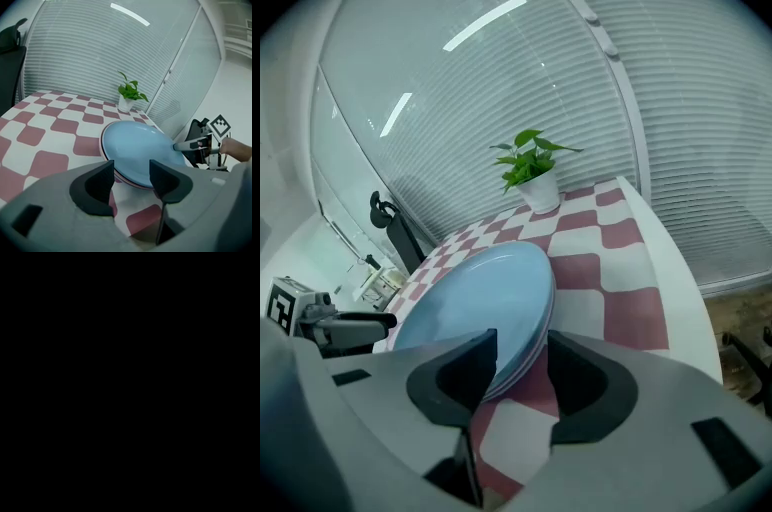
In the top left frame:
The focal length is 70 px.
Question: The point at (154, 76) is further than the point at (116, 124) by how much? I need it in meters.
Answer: 0.297

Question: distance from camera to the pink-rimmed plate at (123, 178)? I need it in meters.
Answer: 0.124

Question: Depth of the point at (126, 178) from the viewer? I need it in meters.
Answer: 0.124

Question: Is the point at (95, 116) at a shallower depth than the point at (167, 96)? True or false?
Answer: true

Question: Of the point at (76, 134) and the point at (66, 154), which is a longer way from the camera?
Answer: point at (76, 134)

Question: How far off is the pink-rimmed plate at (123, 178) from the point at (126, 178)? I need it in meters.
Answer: 0.006

